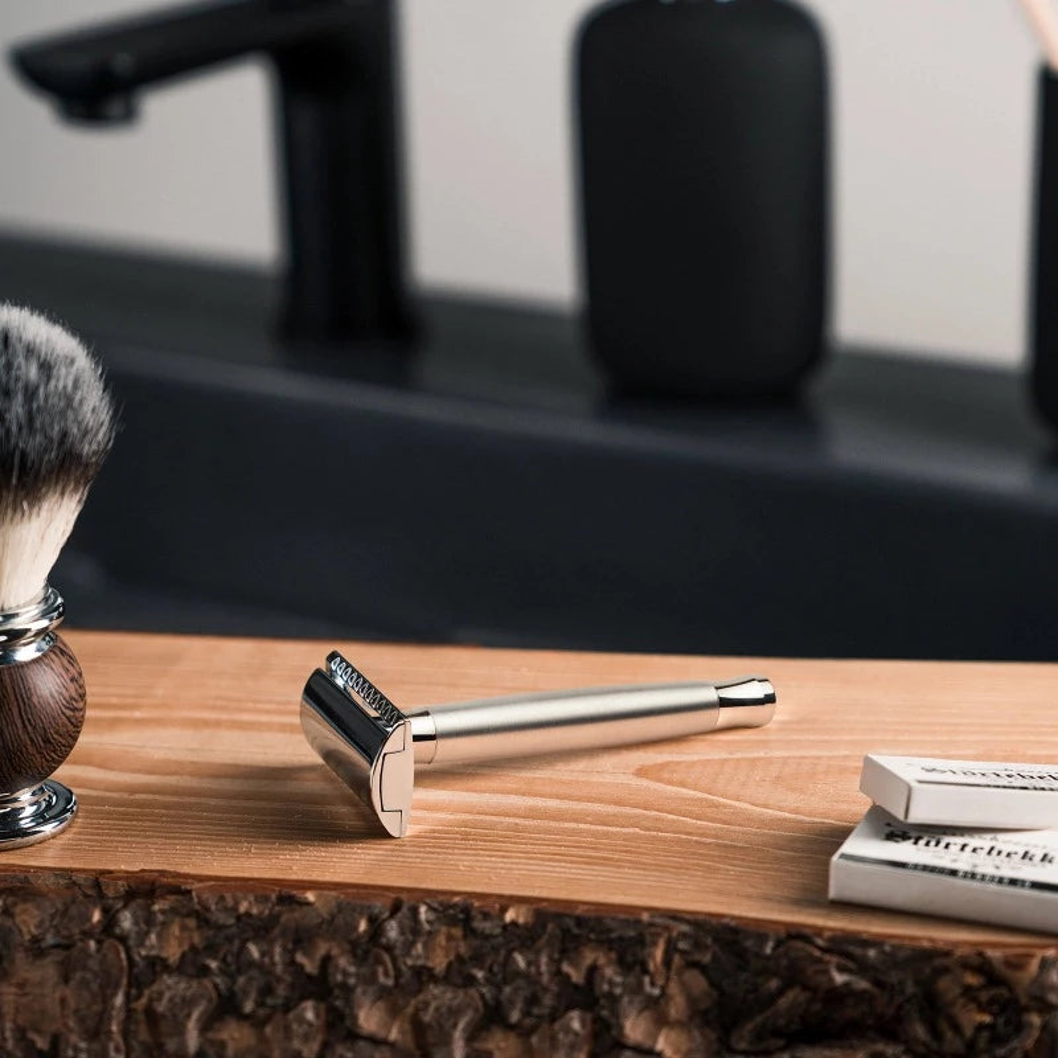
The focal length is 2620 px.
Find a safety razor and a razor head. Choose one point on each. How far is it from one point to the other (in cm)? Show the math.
Safety razor: pixel (500, 726), depth ~ 58.2 cm
Razor head: pixel (361, 739), depth ~ 55.5 cm
Offset across the image ~ 2.9 cm
Depth offset = 58.2 - 55.5 = 2.7 cm
Total distance = sqrt(offset across the image**2 + depth offset**2) = sqrt(2.9**2 + 2.7**2) = 4.0 cm
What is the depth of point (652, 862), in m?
0.543
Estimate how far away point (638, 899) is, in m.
0.527
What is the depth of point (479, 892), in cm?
53.2
